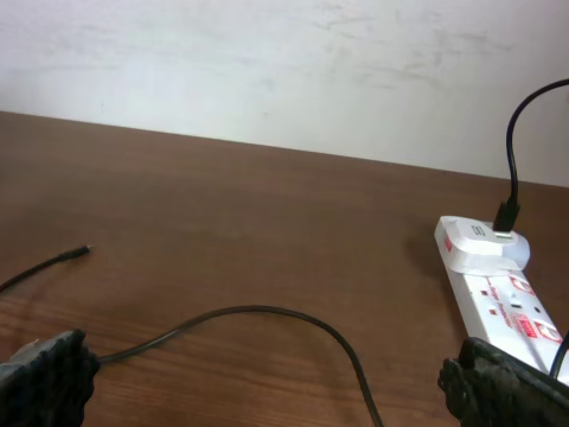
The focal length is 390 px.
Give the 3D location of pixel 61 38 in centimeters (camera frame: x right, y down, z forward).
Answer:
(-33.5, -26.3, 56.4)

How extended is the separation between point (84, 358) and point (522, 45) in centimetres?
61.1

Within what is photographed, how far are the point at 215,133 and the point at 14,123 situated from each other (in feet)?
1.04

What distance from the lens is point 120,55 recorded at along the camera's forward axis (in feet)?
1.87

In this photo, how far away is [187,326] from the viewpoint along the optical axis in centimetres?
29.6

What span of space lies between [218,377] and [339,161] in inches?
16.04

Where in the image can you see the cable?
(249, 308)

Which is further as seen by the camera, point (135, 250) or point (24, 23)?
point (24, 23)

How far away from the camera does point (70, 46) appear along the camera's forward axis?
1.867 ft

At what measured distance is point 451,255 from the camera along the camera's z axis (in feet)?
1.16

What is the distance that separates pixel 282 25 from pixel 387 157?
0.823 ft

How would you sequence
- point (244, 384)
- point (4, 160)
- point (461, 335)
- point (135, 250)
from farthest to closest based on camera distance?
point (4, 160)
point (135, 250)
point (461, 335)
point (244, 384)

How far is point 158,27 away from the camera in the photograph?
0.54m

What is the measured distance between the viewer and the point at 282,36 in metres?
0.53

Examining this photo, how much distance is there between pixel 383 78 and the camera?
551 millimetres

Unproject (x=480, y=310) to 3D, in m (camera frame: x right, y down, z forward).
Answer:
(0.158, 0.078, 0.313)

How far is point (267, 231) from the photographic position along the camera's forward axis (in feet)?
1.37

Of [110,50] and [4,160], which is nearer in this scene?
[4,160]
